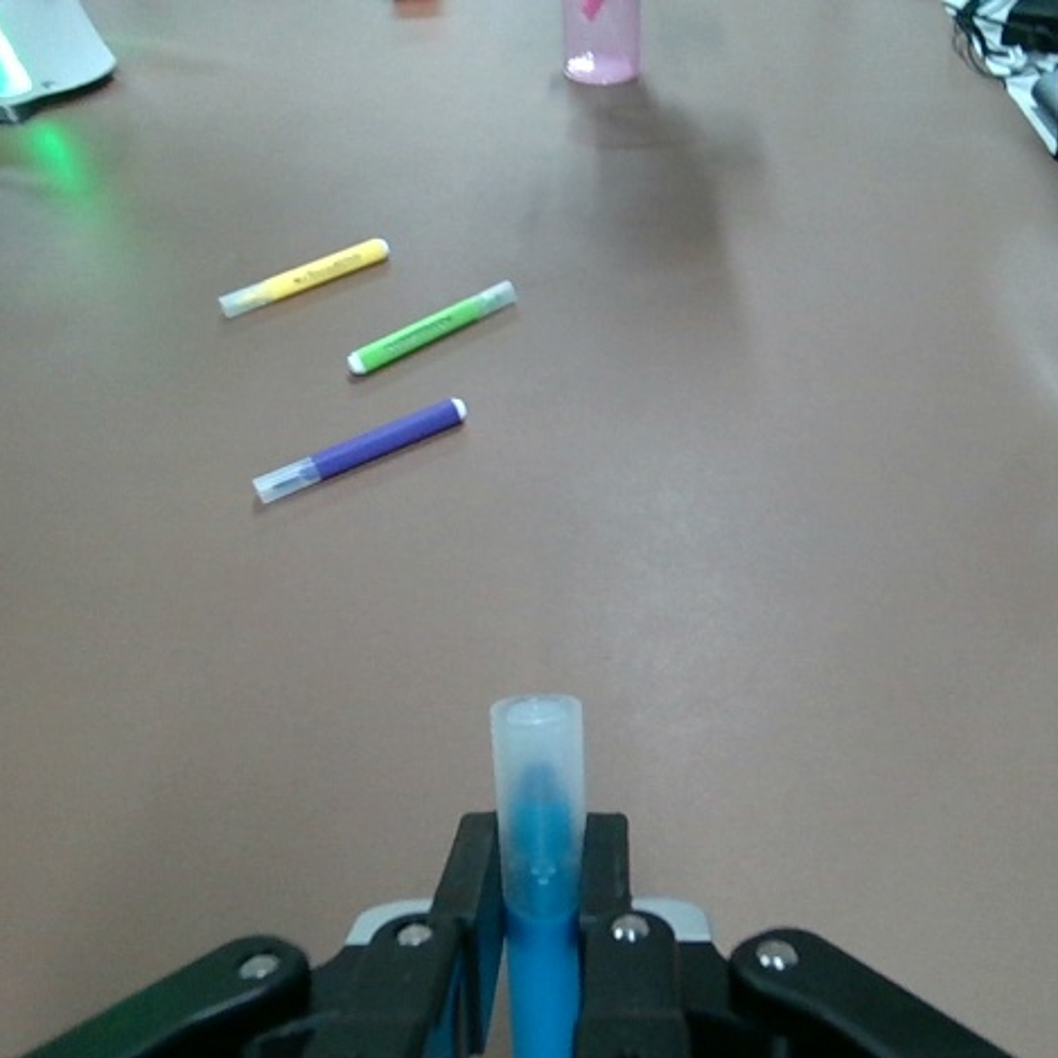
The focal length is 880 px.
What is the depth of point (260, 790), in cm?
37.9
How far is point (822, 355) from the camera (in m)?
0.579
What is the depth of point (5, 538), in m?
0.486
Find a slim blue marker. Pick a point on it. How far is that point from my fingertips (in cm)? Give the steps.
Where the fingertips would meet: pixel (543, 862), depth ≈ 16.4 cm
Slim blue marker: pixel (398, 434), depth ≈ 52.2 cm
Forward = object depth − fingertip depth = 52.2 − 16.4 = 35.8 cm
Right of the fingertips ≈ -11.0 cm
Down from the fingertips ≈ -12.6 cm
Distance = √(forward² + right² + down²) = √(35.8² + (-11.0)² + (-12.6)²) = 39.5 cm
